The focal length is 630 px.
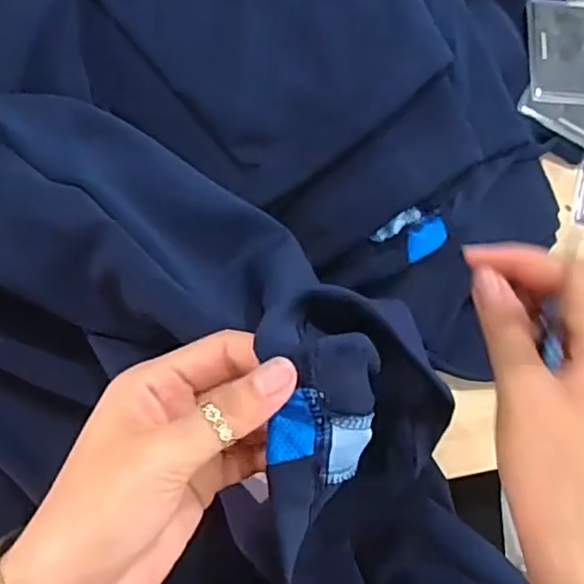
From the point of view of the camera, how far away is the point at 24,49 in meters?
0.34

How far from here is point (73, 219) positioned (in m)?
0.32

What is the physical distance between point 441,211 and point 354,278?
7.3cm

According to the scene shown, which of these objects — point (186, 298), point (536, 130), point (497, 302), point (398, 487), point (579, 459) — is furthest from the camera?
point (536, 130)

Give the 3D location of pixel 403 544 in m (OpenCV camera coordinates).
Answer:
(0.074, 0.166, 0.393)

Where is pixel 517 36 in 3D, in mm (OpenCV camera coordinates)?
(176, -196, 503)

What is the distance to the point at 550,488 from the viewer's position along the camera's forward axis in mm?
237

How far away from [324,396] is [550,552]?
11.7 cm

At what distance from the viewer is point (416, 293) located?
415 millimetres

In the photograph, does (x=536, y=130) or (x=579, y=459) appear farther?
(x=536, y=130)

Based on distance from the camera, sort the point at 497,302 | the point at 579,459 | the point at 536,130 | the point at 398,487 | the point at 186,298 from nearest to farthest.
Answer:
the point at 579,459 → the point at 497,302 → the point at 186,298 → the point at 398,487 → the point at 536,130

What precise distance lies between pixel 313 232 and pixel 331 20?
4.85 inches

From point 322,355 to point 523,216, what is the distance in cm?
27.7

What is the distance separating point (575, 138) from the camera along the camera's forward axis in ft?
1.61

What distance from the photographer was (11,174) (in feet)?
1.04

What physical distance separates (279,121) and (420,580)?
0.31 m

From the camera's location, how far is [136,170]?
1.103ft

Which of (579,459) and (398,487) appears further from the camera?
(398,487)

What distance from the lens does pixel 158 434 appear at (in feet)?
0.70

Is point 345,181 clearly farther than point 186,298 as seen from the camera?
Yes

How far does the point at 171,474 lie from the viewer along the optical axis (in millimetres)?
211

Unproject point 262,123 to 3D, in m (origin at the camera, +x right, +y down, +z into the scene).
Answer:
(-0.016, -0.097, 0.382)

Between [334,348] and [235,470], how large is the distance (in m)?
0.08
